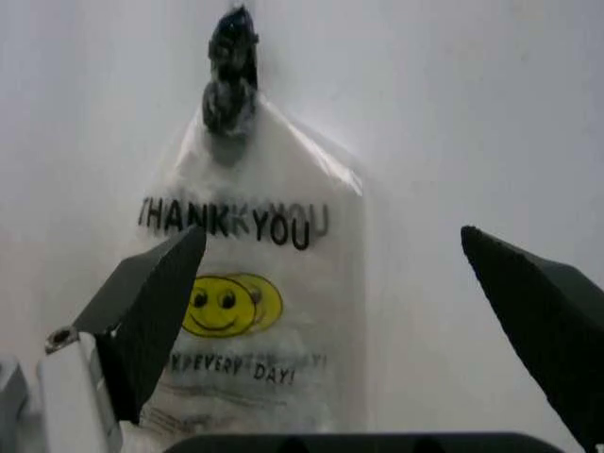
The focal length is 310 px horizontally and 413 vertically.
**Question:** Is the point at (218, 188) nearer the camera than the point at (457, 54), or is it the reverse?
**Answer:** the point at (457, 54)

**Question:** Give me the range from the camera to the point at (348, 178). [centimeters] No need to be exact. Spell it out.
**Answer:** thirty-four centimetres

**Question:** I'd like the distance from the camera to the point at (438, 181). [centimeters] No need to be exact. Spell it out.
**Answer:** thirty-four centimetres

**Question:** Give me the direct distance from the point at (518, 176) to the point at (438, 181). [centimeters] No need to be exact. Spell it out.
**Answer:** eight centimetres

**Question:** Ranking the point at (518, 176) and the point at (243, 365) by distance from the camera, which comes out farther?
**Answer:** the point at (243, 365)

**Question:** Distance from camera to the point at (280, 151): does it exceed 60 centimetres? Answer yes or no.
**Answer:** no

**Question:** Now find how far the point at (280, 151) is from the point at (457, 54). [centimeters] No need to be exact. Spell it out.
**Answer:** twenty-one centimetres

